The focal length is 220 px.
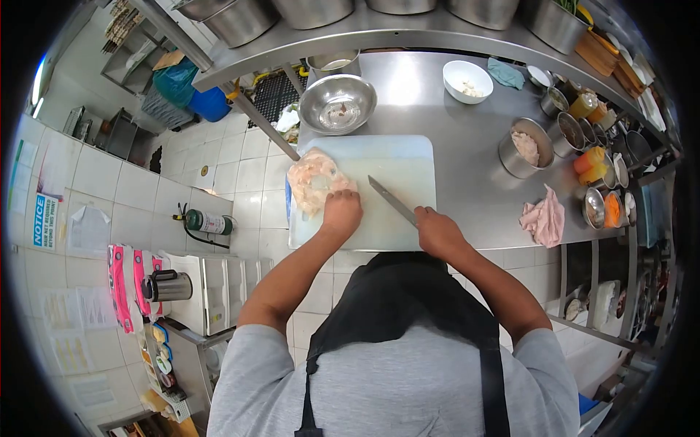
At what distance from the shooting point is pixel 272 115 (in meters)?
1.78

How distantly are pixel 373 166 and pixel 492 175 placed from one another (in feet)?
1.24

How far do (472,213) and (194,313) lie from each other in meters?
1.25

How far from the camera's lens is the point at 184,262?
0.87m

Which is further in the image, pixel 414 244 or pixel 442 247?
pixel 414 244

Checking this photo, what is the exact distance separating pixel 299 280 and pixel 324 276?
1.29 meters

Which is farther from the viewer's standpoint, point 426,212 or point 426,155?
point 426,155

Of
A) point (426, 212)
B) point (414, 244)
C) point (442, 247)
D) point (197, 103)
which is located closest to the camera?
point (442, 247)

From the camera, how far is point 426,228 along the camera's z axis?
439mm

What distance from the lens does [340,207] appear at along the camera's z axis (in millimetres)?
519

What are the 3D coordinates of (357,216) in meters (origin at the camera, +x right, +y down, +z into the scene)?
(0.022, 0.007, 0.533)

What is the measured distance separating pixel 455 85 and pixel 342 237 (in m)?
0.65

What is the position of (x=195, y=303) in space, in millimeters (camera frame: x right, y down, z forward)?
(-736, 431, 829)

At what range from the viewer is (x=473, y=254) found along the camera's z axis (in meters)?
0.39

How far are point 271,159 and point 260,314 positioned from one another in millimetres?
1574

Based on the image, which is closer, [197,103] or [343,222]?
[343,222]

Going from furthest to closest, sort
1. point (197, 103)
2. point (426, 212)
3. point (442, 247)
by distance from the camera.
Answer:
point (197, 103)
point (426, 212)
point (442, 247)

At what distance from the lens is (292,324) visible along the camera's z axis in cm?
143.9

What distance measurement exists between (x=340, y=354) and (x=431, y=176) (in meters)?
0.51

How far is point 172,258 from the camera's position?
0.88 m

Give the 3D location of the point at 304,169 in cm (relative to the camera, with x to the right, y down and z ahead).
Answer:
(-12.7, -12.7, 63.5)

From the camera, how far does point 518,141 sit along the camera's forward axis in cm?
53.3

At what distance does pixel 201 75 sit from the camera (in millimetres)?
267
